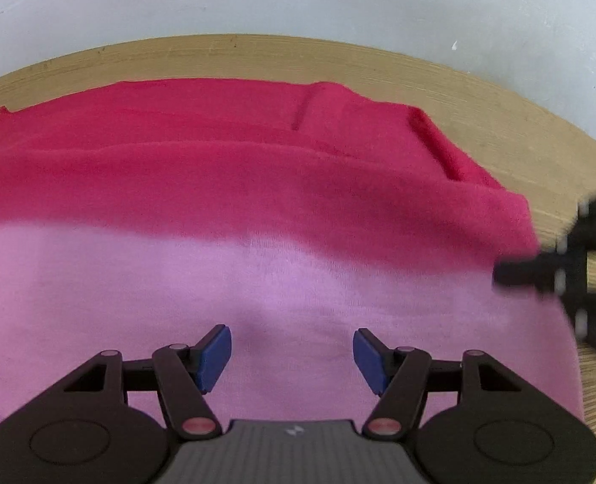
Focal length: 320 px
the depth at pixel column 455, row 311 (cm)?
17.9
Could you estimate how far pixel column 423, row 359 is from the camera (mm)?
89
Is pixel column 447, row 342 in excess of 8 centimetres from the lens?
yes
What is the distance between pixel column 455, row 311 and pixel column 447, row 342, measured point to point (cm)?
2.2
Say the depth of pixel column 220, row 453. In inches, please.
1.9
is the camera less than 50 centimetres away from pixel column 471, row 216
yes
